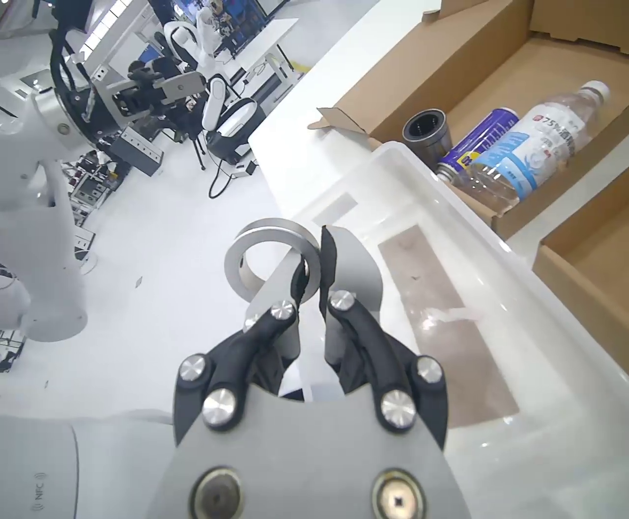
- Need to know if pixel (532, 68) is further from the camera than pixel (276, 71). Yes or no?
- No.
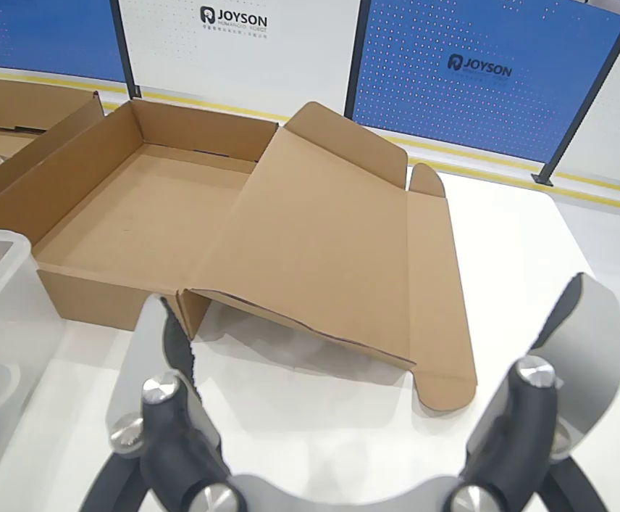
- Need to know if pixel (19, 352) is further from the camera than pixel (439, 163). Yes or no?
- No.
